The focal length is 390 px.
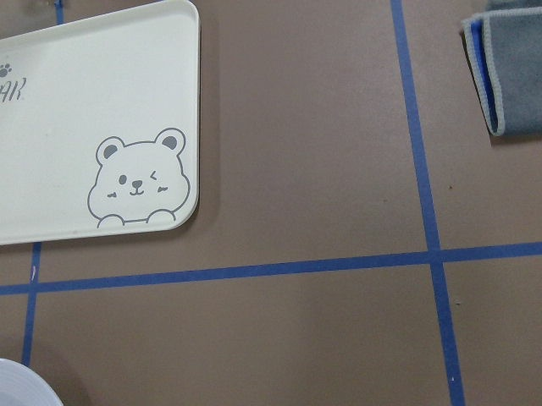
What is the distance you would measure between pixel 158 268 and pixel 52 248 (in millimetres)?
126

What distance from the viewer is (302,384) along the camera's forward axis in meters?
0.320

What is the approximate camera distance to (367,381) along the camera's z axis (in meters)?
0.309

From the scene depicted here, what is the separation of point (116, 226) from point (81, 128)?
128 mm

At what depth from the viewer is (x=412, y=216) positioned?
331 millimetres

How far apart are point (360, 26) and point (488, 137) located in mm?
162

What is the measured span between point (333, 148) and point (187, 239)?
0.163 meters

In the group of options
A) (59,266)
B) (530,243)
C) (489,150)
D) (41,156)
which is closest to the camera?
(530,243)

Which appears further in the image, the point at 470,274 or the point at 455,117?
the point at 455,117

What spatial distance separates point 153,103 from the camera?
422mm

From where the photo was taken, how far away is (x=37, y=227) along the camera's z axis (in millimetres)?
417

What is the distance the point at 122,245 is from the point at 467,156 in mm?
331

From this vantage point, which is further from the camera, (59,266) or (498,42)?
(59,266)

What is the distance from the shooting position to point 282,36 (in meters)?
0.405

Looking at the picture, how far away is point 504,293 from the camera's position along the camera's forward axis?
0.988 feet

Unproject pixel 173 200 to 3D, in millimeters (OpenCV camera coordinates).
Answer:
(-98, -2, 387)

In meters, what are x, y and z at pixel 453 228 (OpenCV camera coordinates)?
(0.149, 0.022, 0.321)

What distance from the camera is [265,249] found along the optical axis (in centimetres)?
35.4

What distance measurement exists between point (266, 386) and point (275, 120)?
0.792ft

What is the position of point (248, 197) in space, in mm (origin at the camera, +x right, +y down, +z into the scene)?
(-22, -4, 371)

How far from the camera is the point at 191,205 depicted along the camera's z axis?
0.375 metres

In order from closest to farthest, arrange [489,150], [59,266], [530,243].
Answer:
[530,243] < [489,150] < [59,266]

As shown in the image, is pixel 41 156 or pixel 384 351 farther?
pixel 41 156
